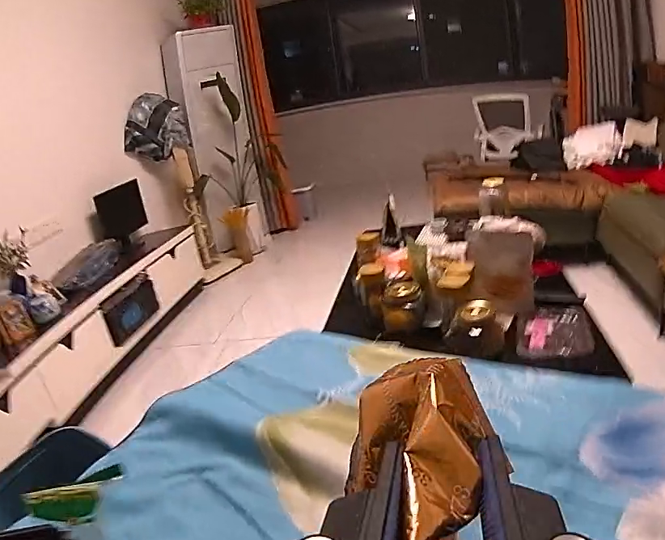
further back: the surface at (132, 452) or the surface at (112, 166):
surface at (112, 166)
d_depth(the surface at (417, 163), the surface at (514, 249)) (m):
3.73
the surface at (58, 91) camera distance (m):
2.37
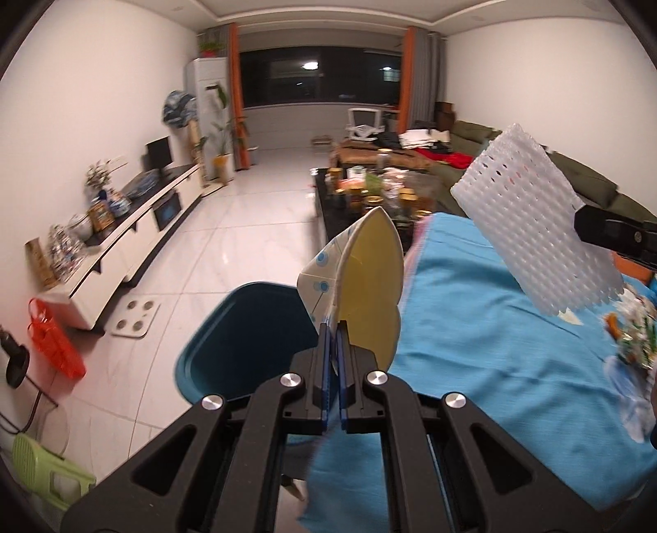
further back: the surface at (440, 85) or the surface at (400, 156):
surface at (440, 85)
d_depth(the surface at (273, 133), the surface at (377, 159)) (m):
2.39
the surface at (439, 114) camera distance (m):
2.87
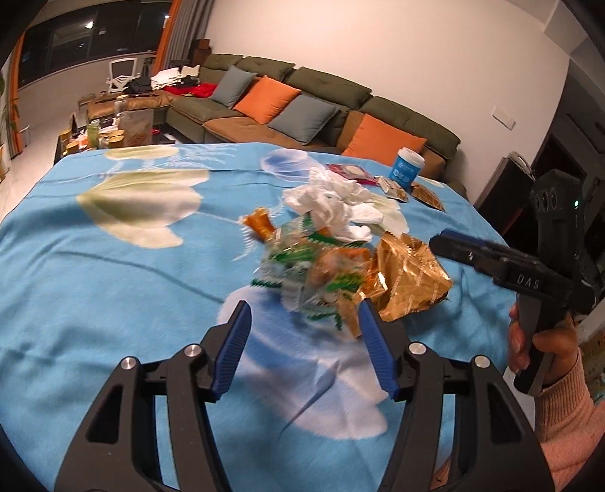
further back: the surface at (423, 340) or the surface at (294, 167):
surface at (294, 167)
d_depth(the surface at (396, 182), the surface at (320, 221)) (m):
0.19
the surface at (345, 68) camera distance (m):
1.46
